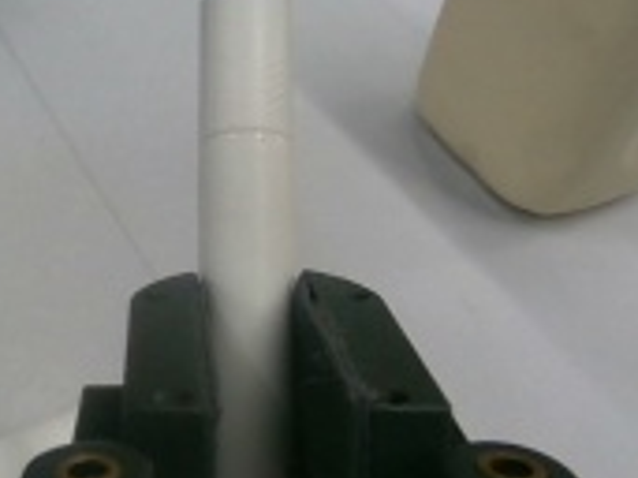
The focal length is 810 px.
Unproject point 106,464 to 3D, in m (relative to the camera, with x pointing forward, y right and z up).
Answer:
(0.069, -0.019, -0.020)

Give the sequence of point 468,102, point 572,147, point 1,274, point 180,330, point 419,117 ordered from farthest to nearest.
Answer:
1. point 419,117
2. point 468,102
3. point 572,147
4. point 1,274
5. point 180,330

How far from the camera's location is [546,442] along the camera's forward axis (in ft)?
0.790

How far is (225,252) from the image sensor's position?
99 millimetres

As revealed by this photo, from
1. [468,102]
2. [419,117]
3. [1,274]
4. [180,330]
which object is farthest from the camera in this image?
[419,117]

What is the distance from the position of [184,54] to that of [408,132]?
0.316 feet

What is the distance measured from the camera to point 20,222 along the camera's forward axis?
0.255 m

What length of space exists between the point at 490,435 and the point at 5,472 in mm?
135

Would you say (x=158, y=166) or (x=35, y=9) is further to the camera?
(x=35, y=9)

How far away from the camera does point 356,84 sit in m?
0.345

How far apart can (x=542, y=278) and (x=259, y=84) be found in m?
0.204

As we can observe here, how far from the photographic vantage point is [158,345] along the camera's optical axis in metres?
0.085

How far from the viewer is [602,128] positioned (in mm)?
271

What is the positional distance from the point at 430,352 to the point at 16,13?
0.222 meters

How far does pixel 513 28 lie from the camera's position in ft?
0.903

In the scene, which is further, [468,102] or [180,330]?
[468,102]

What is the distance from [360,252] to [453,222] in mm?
40

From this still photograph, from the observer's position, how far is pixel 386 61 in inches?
14.17

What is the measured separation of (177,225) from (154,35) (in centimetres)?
11.2

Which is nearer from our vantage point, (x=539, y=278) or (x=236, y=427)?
(x=236, y=427)

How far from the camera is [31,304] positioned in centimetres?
23.3

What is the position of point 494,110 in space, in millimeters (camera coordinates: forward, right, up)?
(292, 57, 43)

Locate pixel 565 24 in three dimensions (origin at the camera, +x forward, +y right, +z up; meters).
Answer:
(0.258, 0.070, 0.062)
